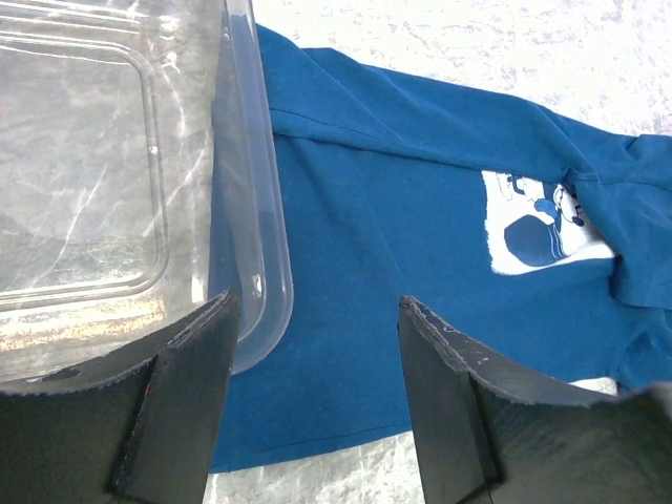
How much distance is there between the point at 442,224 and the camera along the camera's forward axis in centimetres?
37.6

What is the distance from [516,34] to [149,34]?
406 millimetres

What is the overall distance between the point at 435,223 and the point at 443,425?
299 millimetres

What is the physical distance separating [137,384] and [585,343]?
436mm

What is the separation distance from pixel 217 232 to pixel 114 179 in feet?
0.260

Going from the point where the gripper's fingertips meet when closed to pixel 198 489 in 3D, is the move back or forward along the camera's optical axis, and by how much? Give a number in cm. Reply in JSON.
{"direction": "back", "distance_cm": 4.0}

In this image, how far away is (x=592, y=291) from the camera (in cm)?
41.8

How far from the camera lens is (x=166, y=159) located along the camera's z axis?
302 mm

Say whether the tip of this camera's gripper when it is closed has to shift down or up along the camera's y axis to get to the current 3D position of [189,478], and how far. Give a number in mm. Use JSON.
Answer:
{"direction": "down", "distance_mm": 38}

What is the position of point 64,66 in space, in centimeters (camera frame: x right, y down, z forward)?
(-19.3, -13.5, 29.1)

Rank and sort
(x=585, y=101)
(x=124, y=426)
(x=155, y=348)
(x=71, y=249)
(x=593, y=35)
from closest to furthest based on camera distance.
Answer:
(x=124, y=426), (x=155, y=348), (x=71, y=249), (x=585, y=101), (x=593, y=35)

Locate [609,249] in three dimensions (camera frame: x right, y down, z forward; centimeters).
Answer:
(29.3, -0.6, 43.4)

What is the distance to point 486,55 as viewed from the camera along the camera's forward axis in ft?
1.492

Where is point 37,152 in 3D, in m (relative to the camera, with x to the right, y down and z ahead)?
(-0.200, -0.068, 0.273)

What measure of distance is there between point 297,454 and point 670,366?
0.382 metres

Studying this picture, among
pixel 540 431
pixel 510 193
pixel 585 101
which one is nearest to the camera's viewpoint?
pixel 540 431

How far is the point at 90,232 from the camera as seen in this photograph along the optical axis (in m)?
0.274

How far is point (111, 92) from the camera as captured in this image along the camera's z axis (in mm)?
299

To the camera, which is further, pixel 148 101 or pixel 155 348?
pixel 148 101

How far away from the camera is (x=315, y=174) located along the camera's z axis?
0.336 m

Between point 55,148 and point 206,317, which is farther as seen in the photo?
point 55,148

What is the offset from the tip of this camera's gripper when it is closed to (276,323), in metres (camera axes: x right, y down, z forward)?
(-0.024, 0.019, 0.067)

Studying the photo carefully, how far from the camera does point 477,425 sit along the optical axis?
0.226ft

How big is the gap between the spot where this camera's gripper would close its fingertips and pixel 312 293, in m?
0.168

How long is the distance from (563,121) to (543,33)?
135mm

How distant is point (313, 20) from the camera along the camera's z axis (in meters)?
0.380

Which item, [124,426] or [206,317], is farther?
[206,317]
